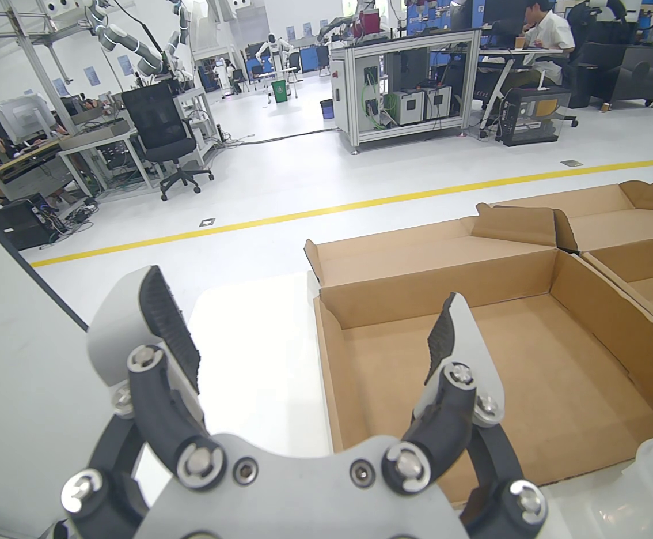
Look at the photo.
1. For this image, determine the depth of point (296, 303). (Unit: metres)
0.434 m
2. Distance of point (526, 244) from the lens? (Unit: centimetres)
40.2 cm
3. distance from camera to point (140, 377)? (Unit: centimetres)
7.0 cm
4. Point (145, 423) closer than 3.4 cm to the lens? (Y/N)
N
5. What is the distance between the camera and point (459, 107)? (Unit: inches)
117.5 in
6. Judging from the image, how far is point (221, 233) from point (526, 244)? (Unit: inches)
77.7 in
